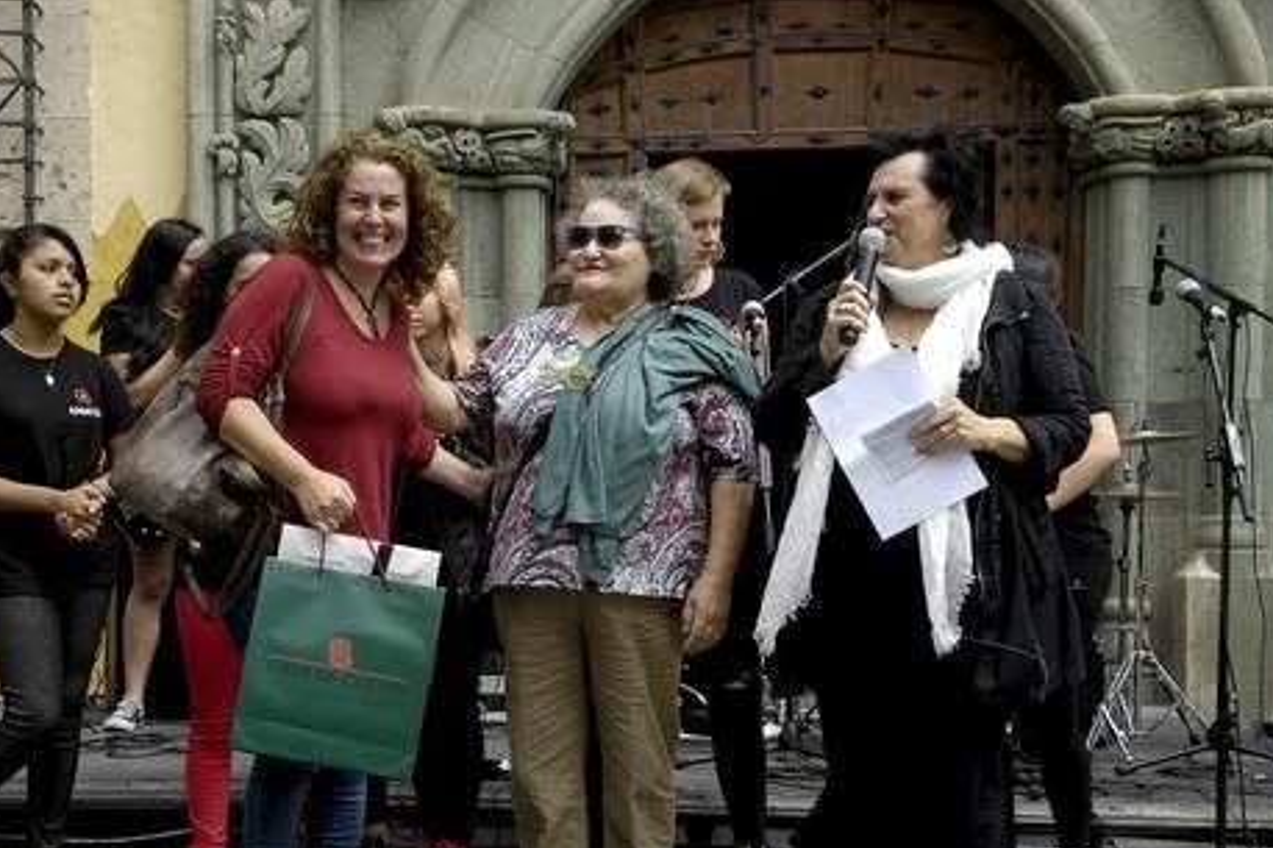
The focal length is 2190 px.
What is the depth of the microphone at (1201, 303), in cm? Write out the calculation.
Edge pixels: (1178, 281), (1226, 321)
Physical size across the view: about 16.2 cm
Size in the image = sqrt((1226 - 1178)^2 + (321 - 281)^2) = 62 px
Distance = focal length * physical size / size in the image = 2190 * 16.2 / 62 = 572.2 cm
